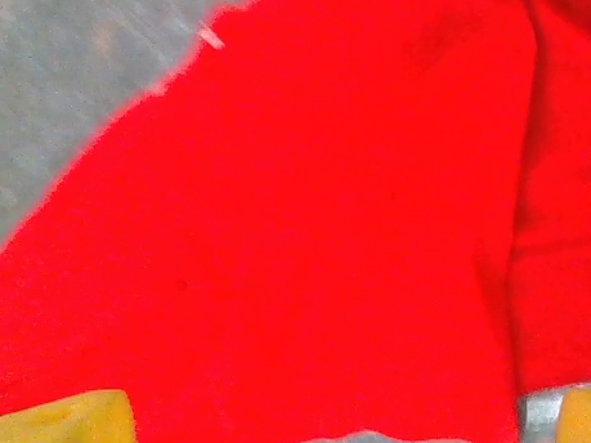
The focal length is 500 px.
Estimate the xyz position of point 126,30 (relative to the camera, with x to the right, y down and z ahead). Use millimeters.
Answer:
(-104, -119, 322)

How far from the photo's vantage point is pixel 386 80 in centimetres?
22.1

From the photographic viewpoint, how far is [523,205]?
0.631 feet

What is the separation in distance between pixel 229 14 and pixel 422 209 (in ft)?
0.491

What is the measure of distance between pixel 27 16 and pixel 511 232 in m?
0.360

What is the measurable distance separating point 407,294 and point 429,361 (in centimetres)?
3.0

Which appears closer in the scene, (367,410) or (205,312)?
(367,410)

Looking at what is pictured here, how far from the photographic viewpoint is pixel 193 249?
0.933ft

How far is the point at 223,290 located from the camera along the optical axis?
0.907 ft

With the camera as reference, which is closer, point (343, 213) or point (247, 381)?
point (343, 213)

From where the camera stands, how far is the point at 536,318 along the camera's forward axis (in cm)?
19.1

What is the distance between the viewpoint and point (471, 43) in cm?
20.1

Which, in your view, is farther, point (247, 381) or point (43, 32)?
point (43, 32)

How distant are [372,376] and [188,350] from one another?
0.119 meters

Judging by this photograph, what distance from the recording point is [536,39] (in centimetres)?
18.9

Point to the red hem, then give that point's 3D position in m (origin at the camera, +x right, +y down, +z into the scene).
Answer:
(376, 202), at (0.037, -0.008, 0.224)

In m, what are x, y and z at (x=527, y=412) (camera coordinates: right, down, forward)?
(0.104, 0.086, 0.216)

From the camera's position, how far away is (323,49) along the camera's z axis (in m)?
0.236
